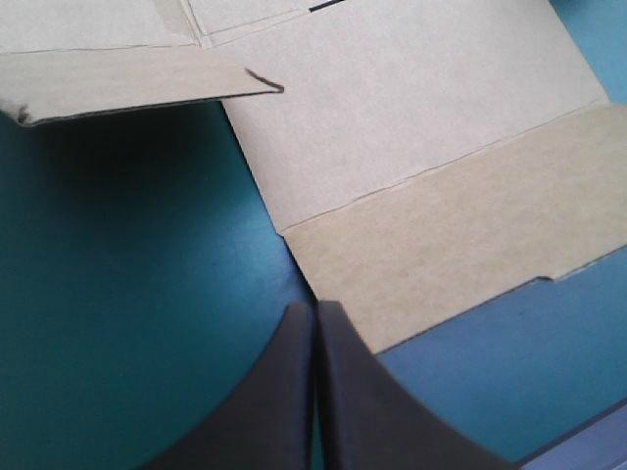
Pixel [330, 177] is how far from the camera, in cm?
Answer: It's about 21 centimeters away.
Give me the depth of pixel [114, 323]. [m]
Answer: About 0.19 meters from the camera.
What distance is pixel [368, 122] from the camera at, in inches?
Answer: Estimated at 9 inches.
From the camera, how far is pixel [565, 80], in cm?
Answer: That's 24 centimeters.
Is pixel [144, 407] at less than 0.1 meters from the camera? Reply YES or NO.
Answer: NO
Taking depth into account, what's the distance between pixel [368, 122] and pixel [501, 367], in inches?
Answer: ~5 inches
